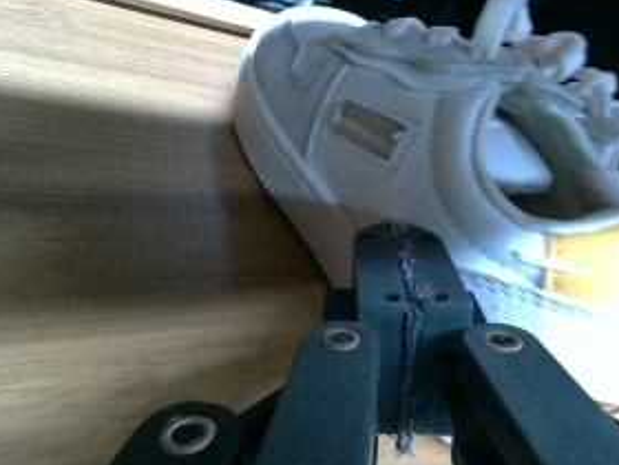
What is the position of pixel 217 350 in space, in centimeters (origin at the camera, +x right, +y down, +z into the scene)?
(-2.0, 2.7, 11.0)

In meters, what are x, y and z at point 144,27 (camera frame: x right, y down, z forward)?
(-0.060, -0.075, 0.184)

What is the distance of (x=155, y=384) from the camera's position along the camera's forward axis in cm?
9.9

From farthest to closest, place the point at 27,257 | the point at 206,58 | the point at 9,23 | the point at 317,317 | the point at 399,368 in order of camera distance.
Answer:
the point at 206,58, the point at 9,23, the point at 317,317, the point at 27,257, the point at 399,368

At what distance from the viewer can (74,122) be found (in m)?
0.139

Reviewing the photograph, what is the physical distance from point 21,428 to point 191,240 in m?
0.056

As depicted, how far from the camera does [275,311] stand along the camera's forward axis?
123mm

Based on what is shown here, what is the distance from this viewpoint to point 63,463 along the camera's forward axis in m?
0.085

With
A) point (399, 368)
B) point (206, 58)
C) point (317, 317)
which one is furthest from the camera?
point (206, 58)

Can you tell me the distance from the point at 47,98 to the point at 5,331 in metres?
0.073

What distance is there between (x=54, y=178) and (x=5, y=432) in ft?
0.204

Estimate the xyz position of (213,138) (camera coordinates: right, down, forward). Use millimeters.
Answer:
(-30, -30, 159)

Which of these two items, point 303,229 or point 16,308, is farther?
point 303,229

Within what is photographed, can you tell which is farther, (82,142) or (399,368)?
(82,142)

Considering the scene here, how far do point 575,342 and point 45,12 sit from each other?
0.186 meters

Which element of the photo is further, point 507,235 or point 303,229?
point 303,229

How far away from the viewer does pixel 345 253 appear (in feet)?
0.393

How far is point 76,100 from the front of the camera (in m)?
0.144

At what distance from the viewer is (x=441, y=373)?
79mm

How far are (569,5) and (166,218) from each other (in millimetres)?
1384

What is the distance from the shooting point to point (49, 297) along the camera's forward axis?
103 millimetres

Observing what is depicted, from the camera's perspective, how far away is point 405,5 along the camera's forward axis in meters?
1.428

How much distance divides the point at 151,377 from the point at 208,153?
0.075 m
